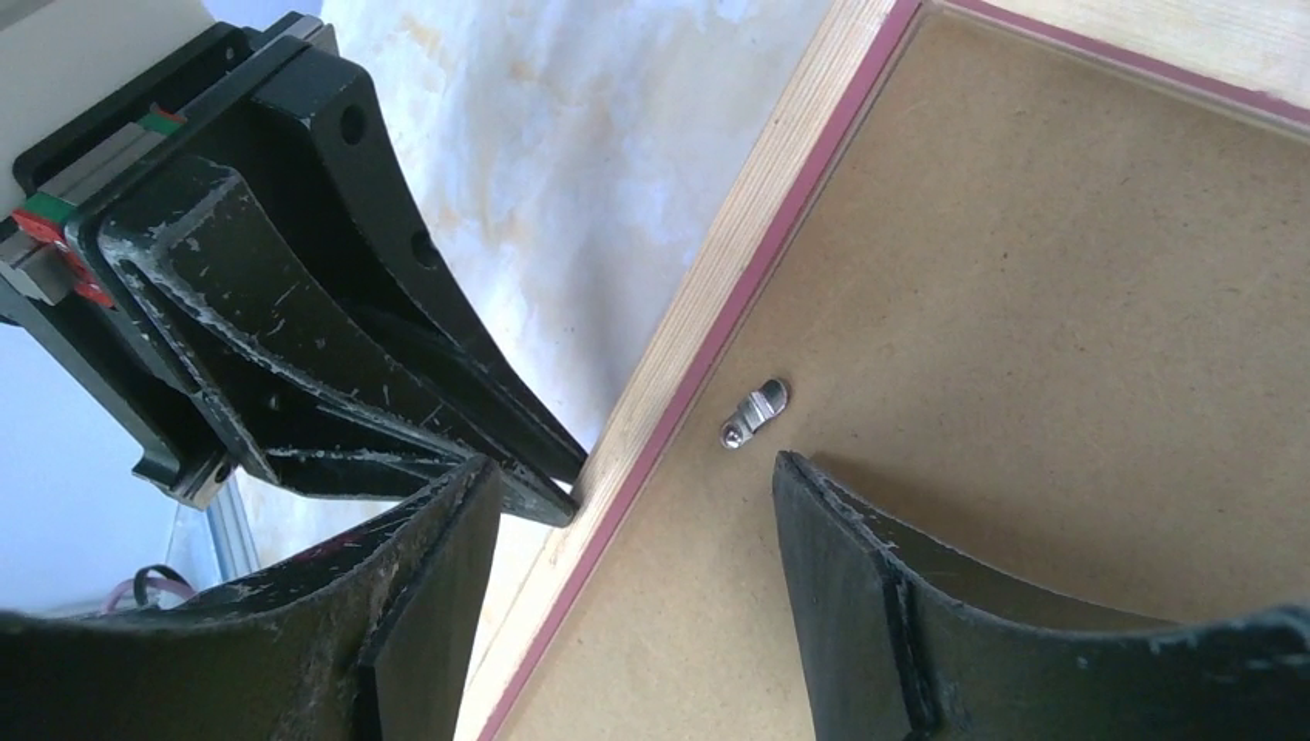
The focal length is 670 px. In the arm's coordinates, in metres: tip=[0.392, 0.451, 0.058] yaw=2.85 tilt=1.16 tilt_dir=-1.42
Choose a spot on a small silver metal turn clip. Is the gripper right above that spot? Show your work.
Small silver metal turn clip: pixel (754, 412)
Going straight down, the gripper lands at: (715, 465)
Gap right in the image ≈ 0.015 m
Gap up in the image ≈ 0.013 m
Image right, in the arm's axes = (cos(yaw), sin(yaw)) = (cos(2.85), sin(2.85)) = (-0.958, 0.287)
Image up, in the arm's axes = (-sin(yaw), cos(yaw)) = (-0.287, -0.958)
Move = gap right × image right + gap up × image up = 0.015 × (-0.958, 0.287) + 0.013 × (-0.287, -0.958) = (-0.018, -0.008) m
Goal = tip + move = (0.392, 0.451) + (-0.018, -0.008) = (0.374, 0.443) m
Distance to move = √((-0.018)² + (-0.008)²) = 0.01970 m
Lined up (within 0.02 m)? 0.01970 < 0.02, so yes
